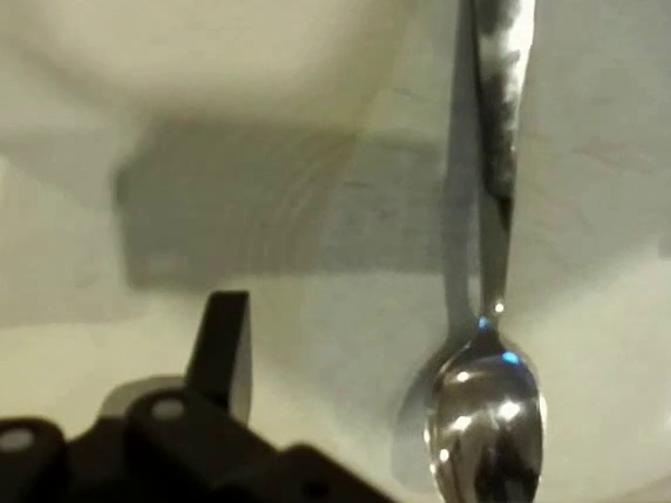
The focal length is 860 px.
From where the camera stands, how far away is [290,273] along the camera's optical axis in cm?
18.4

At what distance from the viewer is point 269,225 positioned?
178 mm

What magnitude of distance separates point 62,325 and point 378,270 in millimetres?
67

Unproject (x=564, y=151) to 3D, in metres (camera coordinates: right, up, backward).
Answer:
(0.049, 0.021, -0.183)

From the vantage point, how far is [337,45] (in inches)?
6.40

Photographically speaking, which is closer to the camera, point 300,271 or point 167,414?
point 167,414

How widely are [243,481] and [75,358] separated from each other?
0.321ft

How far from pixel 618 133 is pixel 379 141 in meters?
0.052

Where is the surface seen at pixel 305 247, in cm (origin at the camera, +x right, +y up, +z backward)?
(-0.6, 0.1, -18.2)

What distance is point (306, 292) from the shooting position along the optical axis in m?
0.187

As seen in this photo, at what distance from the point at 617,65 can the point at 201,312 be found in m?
0.101

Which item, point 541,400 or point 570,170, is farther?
point 541,400

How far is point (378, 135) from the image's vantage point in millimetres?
173

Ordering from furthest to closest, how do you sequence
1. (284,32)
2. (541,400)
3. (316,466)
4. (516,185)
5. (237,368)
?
(541,400) → (516,185) → (284,32) → (237,368) → (316,466)

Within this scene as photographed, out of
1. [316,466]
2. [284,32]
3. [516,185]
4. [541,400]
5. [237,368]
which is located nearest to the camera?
[316,466]

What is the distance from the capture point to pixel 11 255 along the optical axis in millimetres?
166

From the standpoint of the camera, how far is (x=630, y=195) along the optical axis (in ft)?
0.622

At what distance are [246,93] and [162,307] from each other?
0.164ft

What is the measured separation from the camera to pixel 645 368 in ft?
0.690

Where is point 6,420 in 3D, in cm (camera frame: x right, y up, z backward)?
(-4.1, -2.1, -10.9)

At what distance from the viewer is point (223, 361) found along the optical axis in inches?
5.10

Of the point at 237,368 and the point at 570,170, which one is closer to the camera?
the point at 237,368
